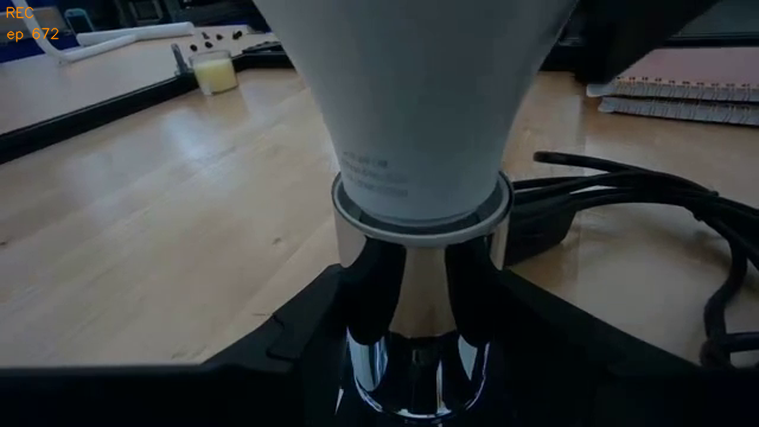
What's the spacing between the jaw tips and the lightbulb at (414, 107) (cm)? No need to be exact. 6
